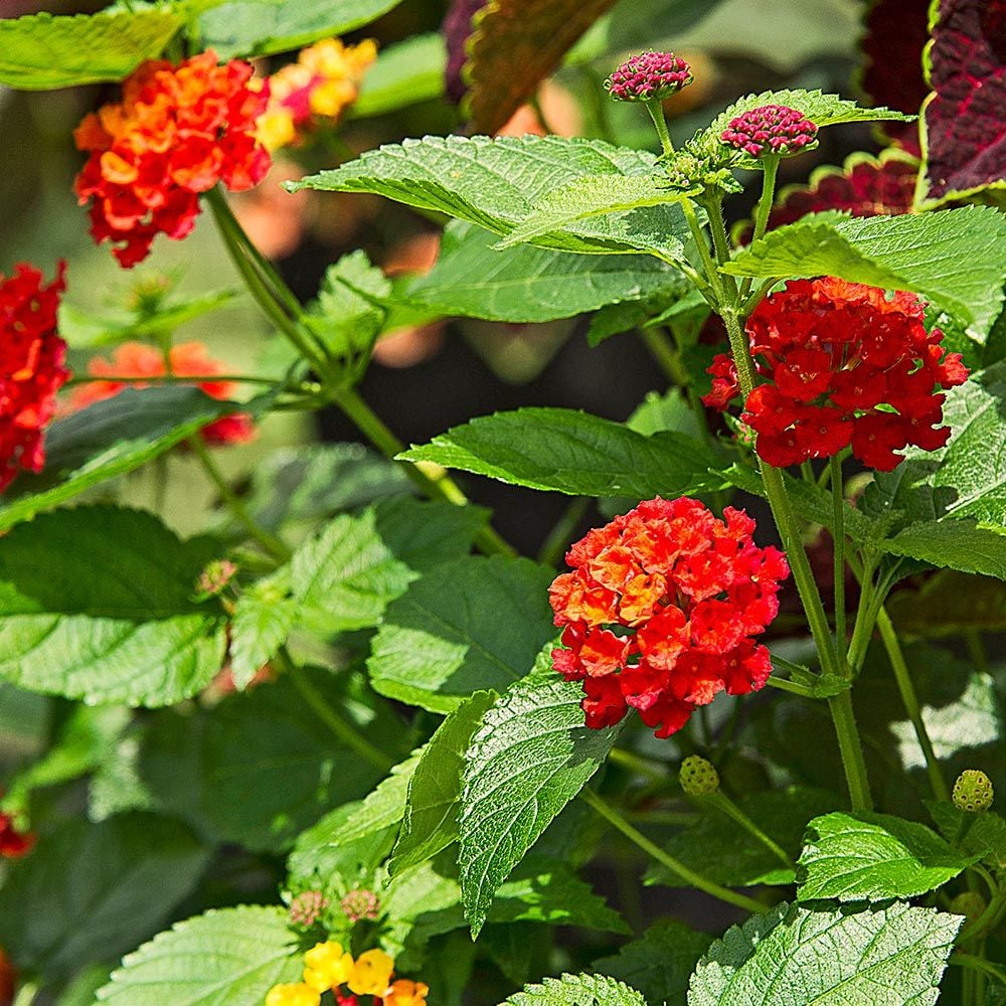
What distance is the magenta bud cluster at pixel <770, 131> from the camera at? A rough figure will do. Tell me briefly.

Roughly 293 millimetres from the viewpoint.

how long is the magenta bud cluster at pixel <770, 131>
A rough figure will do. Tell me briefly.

close to 14 millimetres

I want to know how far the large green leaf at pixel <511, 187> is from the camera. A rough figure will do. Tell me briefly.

Roughly 323 millimetres from the viewpoint.

